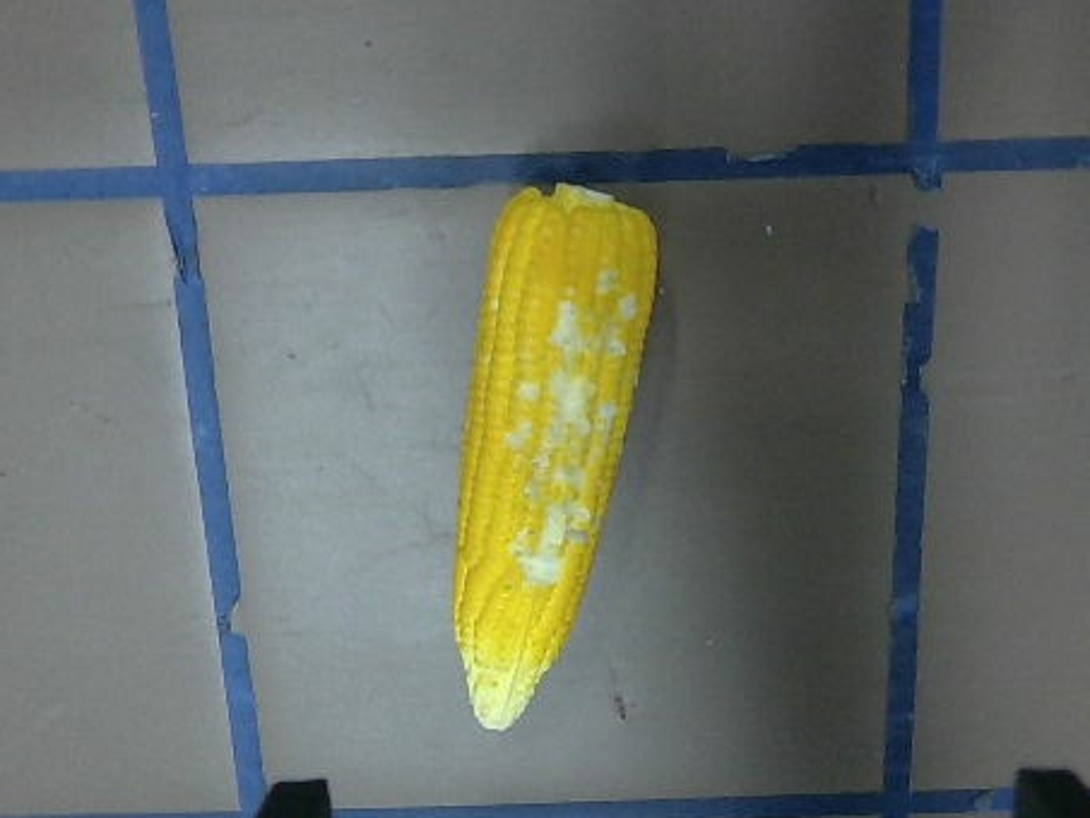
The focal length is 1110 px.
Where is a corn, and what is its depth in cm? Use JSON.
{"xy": [573, 253], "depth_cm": 30.2}
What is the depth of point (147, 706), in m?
0.387
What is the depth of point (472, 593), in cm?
33.7
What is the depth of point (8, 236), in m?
0.340
